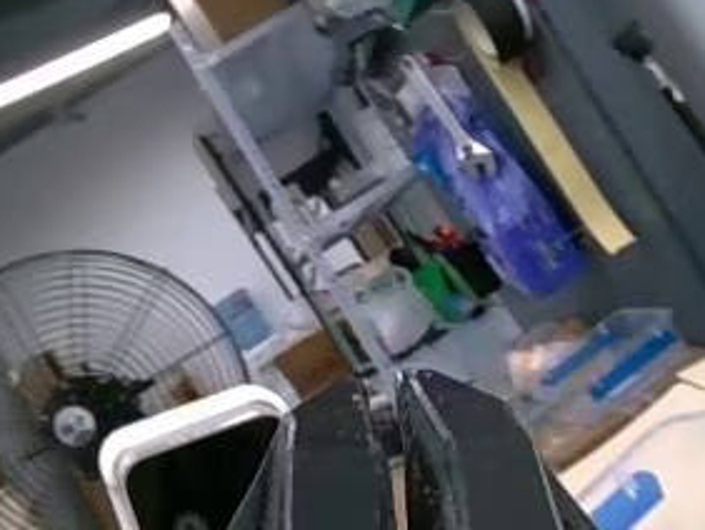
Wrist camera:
Would the point at <408, 431> be more than 0.2 m from the camera in this shot?
(1) No (2) Yes
1
what's the gap in depth from the point at <196, 516> to the point at <623, 521>
(1) 0.30 m (2) 0.60 m
1
Depth reading at the point at <216, 488>?
(1) 0.22 m (2) 0.42 m
1
What distance separates the point at <623, 518> from the camera?
(1) 0.52 m (2) 0.73 m
1
Give the depth of the point at <383, 443> relative to the camera.
(1) 0.06 m (2) 0.08 m (3) 0.12 m
2
What's the straight distance from the point at <623, 518> over to the point at <216, 488>?
(1) 0.36 m (2) 0.54 m
1
